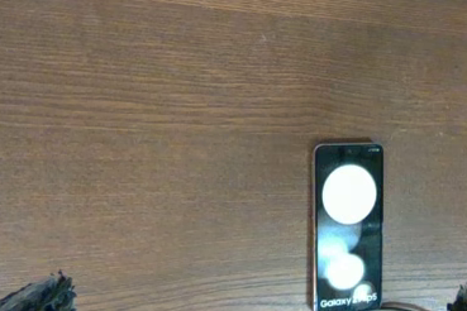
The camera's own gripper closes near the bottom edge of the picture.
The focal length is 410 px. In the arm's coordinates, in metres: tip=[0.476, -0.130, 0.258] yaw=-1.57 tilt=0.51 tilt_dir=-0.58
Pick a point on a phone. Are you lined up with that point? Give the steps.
Phone: at (347, 170)
Where the gripper would land: (177, 189)
Error right in the picture: about 0.153 m
Error up in the picture: about 0.016 m
Picture right, in the arm's axes = (cos(yaw), sin(yaw)) = (cos(-1.57), sin(-1.57)) = (0.001, -1.000)
Picture up, in the arm's axes = (-sin(yaw), cos(yaw)) = (1.000, 0.001)
Move = error right * picture right + error up * picture up = 0.153 * (0.001, -1.000) + 0.016 * (1.000, 0.001) = (0.016, -0.153) m
New position = tip + move = (0.476, -0.130) + (0.016, -0.153) = (0.492, -0.283) m
Length of the move = sqrt(0.016^2 + (-0.153)^2) = 0.154 m
Lined up (within 0.02 m)? 0.154 >= 0.02, so no
